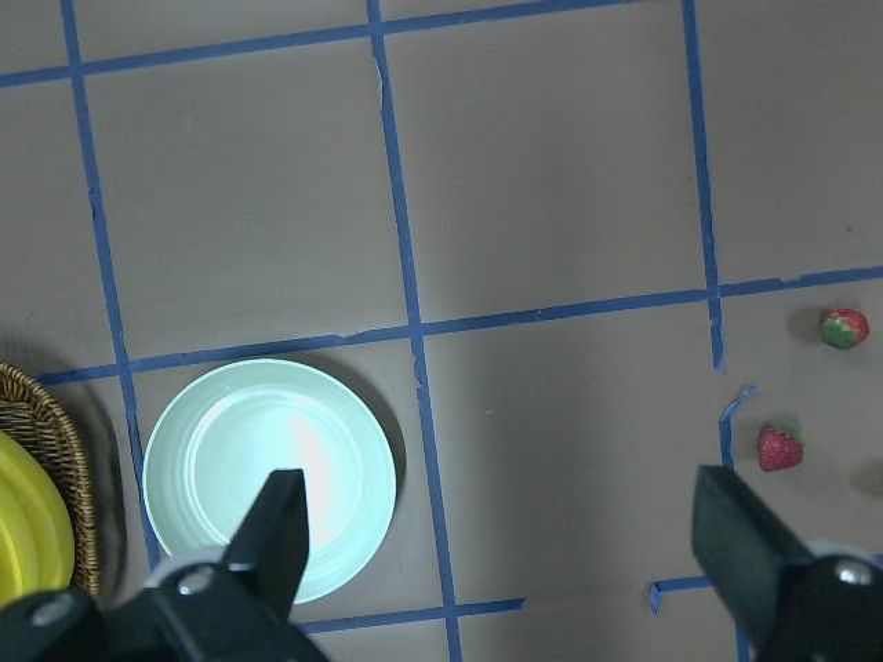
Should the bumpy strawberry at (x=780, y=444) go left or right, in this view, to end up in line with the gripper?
Left

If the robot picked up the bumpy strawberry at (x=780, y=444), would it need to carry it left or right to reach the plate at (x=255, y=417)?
Left

